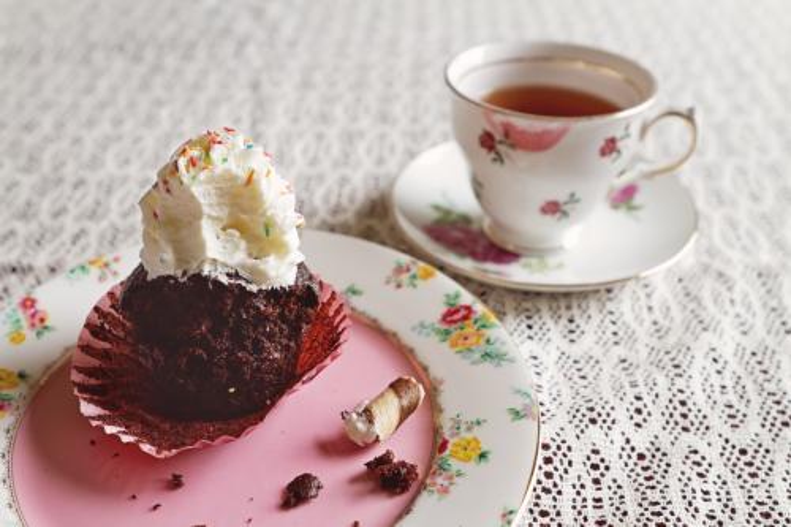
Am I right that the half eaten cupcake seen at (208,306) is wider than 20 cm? Nope
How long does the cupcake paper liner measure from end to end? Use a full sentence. In real life, the cupcake paper liner is about 8.6 cm long.
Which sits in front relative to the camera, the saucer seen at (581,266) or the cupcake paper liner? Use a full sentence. Between the cupcake paper liner and the saucer seen at (581,266), the nearer to the camera turns out to be the cupcake paper liner.
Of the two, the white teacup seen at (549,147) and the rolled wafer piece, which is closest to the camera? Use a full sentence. Of the rolled wafer piece and the white teacup seen at (549,147), the one nearer the lens is the rolled wafer piece.
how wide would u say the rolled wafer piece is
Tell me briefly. Measured across, the rolled wafer piece comes to 1.2 cm.
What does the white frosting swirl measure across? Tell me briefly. Edge to edge, the white frosting swirl spans 5.1 cm.
